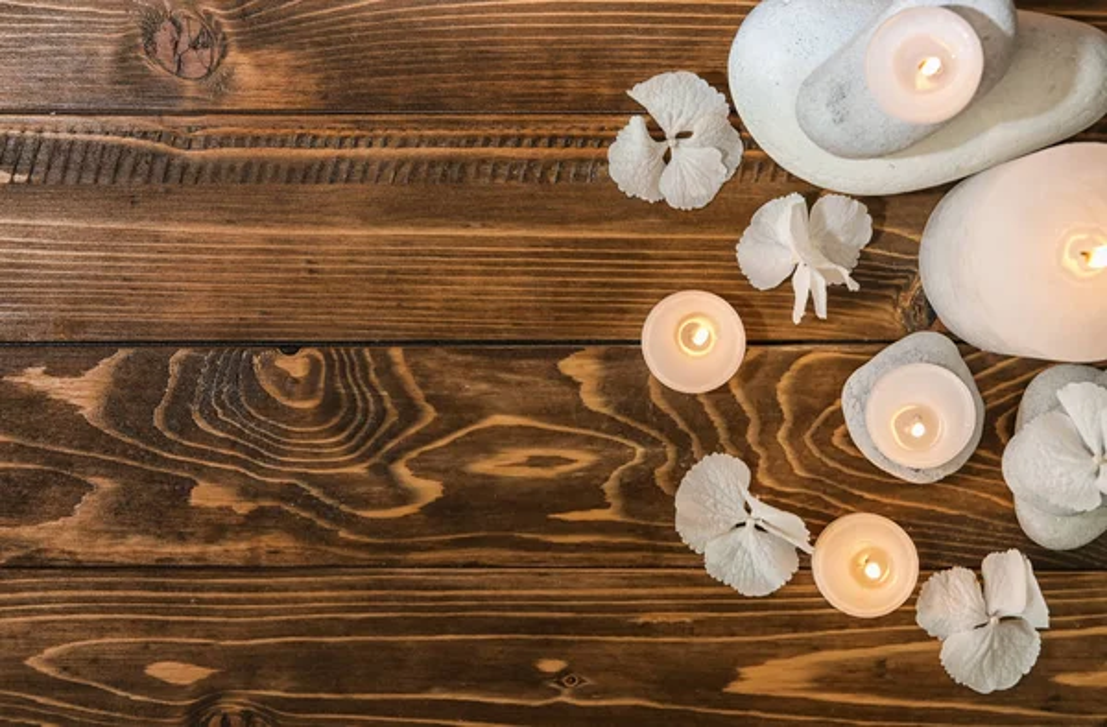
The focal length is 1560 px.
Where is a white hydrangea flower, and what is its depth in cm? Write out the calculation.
Position in the image: (738, 528)
Edge pixels: (689, 471), (785, 582)
Size in pixels = sqrt((785 - 689)^2 + (582 - 471)^2) = 147 px
Physical size ≈ 5.4 cm
Distance = focal length * physical size / size in pixels = 1560 * 5.4 / 147 = 57.3 cm
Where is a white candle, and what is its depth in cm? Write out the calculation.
Position in the image: (925, 65)
Edge pixels: (877, 102), (971, 28)
Size in pixels = sqrt((971 - 877)^2 + (102 - 28)^2) = 120 px
Physical size ≈ 3.9 cm
Distance = focal length * physical size / size in pixels = 1560 * 3.9 / 120 = 50.7 cm
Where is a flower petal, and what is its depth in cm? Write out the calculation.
Position in the image: (991, 655)
Edge pixels: (941, 665), (1039, 643)
Size in pixels = sqrt((1039 - 941)^2 + (665 - 643)^2) = 100 px
Physical size ≈ 3.7 cm
Distance = focal length * physical size / size in pixels = 1560 * 3.7 / 100 = 57.7 cm
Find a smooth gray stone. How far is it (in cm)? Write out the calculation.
Position in the image: (890, 362)
Edge pixels: (897, 476), (919, 333)
Size in pixels = sqrt((919 - 897)^2 + (476 - 333)^2) = 145 px
Physical size ≈ 5.4 cm
Distance = focal length * physical size / size in pixels = 1560 * 5.4 / 145 = 58.1 cm
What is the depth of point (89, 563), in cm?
58.6
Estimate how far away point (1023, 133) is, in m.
0.546
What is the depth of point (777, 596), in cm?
58.0
